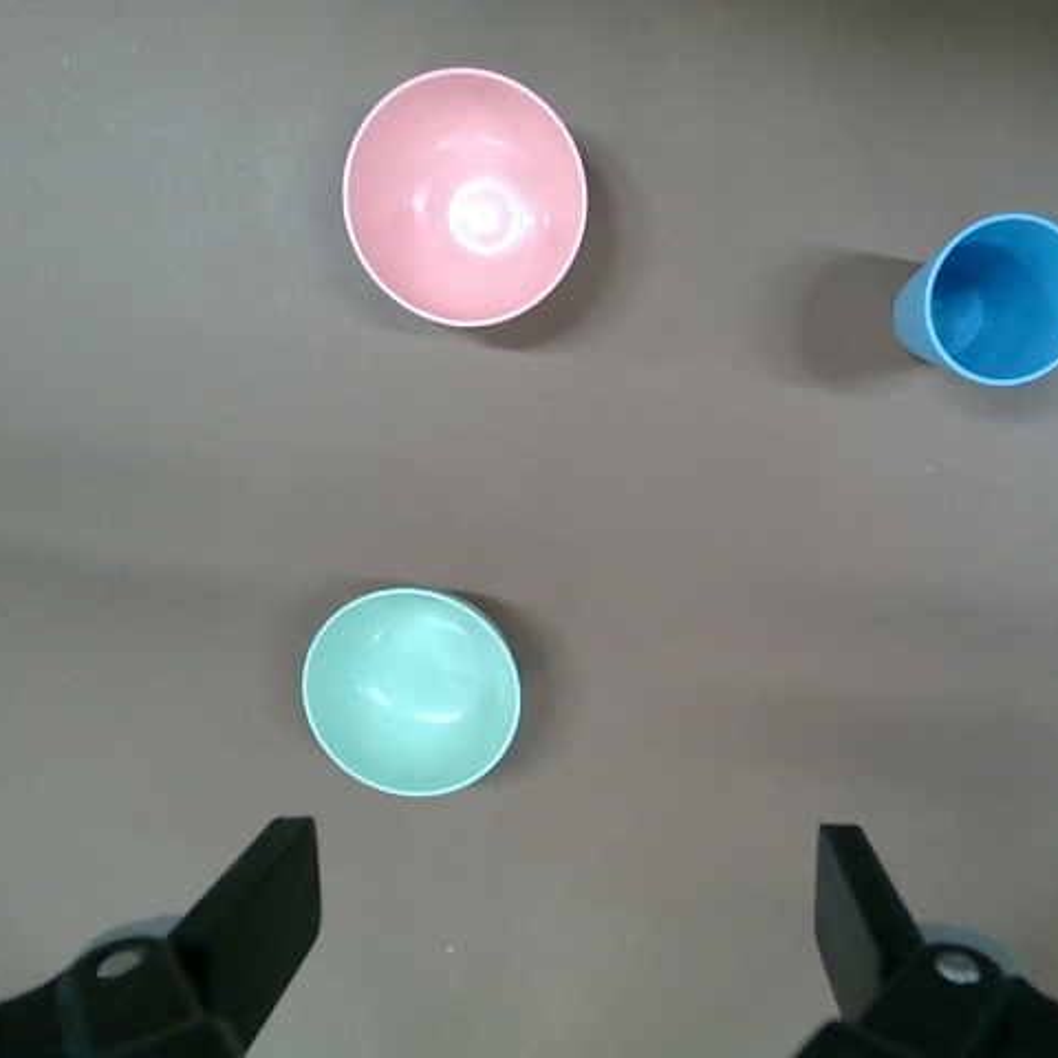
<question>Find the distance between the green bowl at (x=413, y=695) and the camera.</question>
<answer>57.4 cm</answer>
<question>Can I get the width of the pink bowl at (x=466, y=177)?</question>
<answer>13.5 cm</answer>
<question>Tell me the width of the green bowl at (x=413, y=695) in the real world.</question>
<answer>13.4 cm</answer>
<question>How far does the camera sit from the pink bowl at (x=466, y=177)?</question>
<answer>51.3 cm</answer>
